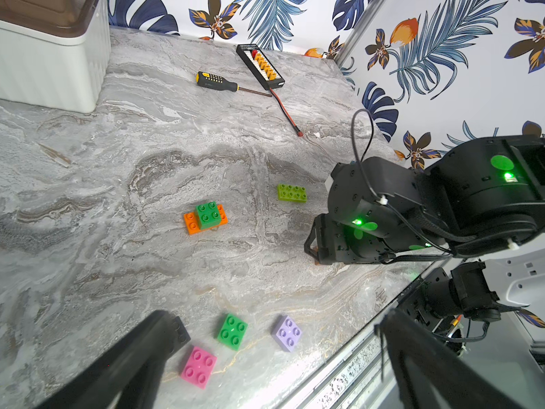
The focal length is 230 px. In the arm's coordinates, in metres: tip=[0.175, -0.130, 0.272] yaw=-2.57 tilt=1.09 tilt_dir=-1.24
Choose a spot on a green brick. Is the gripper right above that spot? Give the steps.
Green brick: at (232, 331)
Spot straight below the gripper: (192, 341)
Gap right in the image ≈ 0.047 m
Gap up in the image ≈ 0.012 m
Image right, in the arm's axes = (cos(yaw), sin(yaw)) = (cos(-2.57), sin(-2.57)) = (-0.841, -0.541)
Image up, in the arm's axes = (-sin(yaw), cos(yaw)) = (0.541, -0.841)
Move = gap right × image right + gap up × image up = 0.047 × (-0.841, -0.541) + 0.012 × (0.541, -0.841) = (-0.033, -0.036) m
New position = tip + move = (0.175, -0.130) + (-0.033, -0.036) = (0.142, -0.166) m
Length of the move = √((-0.033)² + (-0.036)²) = 0.049 m
Lined up (within 0.02 m)? 0.049 ≥ 0.02, so no
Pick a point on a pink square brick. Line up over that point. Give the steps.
Pink square brick: at (200, 364)
Spot straight below the gripper: (192, 341)
Gap right in the image ≈ 0.011 m
Gap up in the image ≈ -0.021 m
Image right, in the arm's axes = (cos(yaw), sin(yaw)) = (cos(-2.57), sin(-2.57)) = (-0.841, -0.541)
Image up, in the arm's axes = (-sin(yaw), cos(yaw)) = (0.541, -0.841)
Move = gap right × image right + gap up × image up = 0.011 × (-0.841, -0.541) + (-0.021) × (0.541, -0.841) = (-0.021, 0.012) m
New position = tip + move = (0.175, -0.130) + (-0.021, 0.012) = (0.154, -0.118) m
Length of the move = √((-0.021)² + 0.012²) = 0.024 m
Lined up before moving (within 0.02 m)? 0.024 ≥ 0.02, so no
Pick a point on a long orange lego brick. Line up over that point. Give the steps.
Long orange lego brick: at (191, 222)
Spot straight below the gripper: (192, 341)
Gap right in the image ≈ -0.031 m
Gap up in the image ≈ 0.151 m
Image right, in the arm's axes = (cos(yaw), sin(yaw)) = (cos(-2.57), sin(-2.57)) = (-0.841, -0.541)
Image up, in the arm's axes = (-sin(yaw), cos(yaw)) = (0.541, -0.841)
Move = gap right × image right + gap up × image up = -0.031 × (-0.841, -0.541) + 0.151 × (0.541, -0.841) = (0.108, -0.110) m
New position = tip + move = (0.175, -0.130) + (0.108, -0.110) = (0.283, -0.240) m
Length of the move = √(0.108² + (-0.110)²) = 0.154 m
Lined up before moving (within 0.02 m)? 0.154 ≥ 0.02, so no
